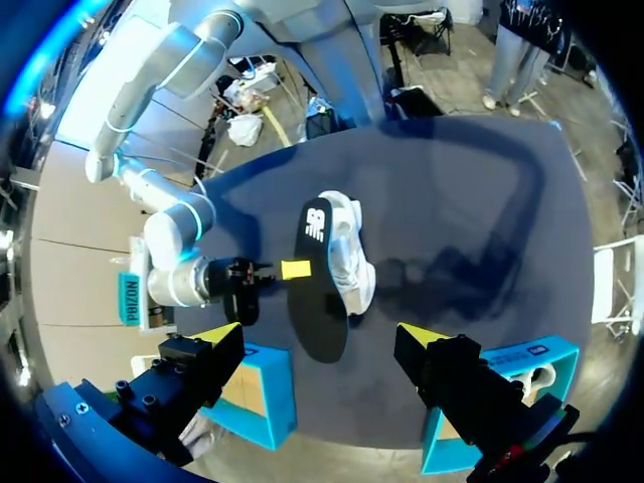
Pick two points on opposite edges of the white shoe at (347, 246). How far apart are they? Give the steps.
Real size ≈ 27.1 cm
Endpoints: (335, 191), (362, 313)
Size in the image = √((362 - 335)² + (313 - 191)²) = 125 px
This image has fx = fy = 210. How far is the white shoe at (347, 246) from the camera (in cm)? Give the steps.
Depth = focal length × real size / size in the image = 210 × 27.1 / 125 = 45.5 cm
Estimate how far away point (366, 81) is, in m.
0.649
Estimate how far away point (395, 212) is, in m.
0.492
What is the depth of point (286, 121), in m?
1.702
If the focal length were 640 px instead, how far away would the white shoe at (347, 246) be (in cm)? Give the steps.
Depth = focal length × real size / size in the image = 640 × 27.1 / 125 = 138.8 cm
